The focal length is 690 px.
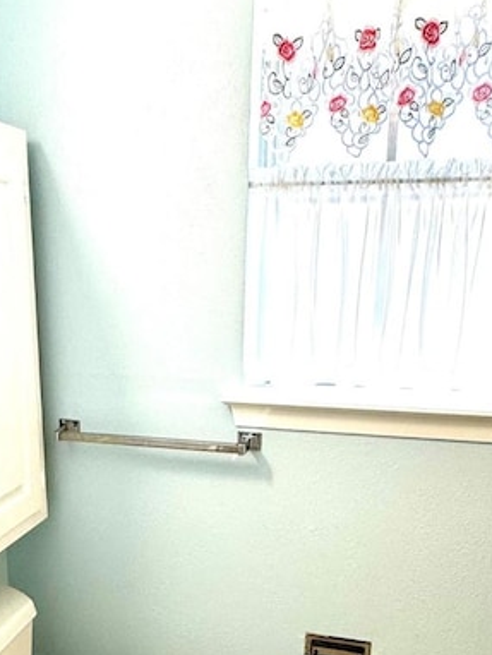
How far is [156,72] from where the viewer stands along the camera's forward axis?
62.4 inches

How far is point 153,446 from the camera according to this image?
1.63 meters

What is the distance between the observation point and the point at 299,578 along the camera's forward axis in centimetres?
162

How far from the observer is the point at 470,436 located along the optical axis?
1505 mm

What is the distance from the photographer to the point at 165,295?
1626 millimetres

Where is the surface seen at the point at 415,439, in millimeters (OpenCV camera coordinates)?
(368, 255, 1539)

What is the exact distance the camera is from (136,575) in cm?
170

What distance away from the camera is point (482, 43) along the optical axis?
1.47m

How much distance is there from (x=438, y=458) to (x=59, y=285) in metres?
0.97

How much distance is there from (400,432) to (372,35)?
797mm

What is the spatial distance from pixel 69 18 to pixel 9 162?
35 cm

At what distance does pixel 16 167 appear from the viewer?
1.53 m

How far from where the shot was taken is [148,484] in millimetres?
1673

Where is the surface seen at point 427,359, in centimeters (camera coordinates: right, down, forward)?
(38, 8, 154)

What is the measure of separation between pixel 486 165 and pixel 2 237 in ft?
3.22

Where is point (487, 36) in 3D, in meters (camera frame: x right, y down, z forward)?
(0.44, -0.52, 1.47)

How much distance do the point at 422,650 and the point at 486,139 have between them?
3.67 ft

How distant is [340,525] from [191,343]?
551 millimetres
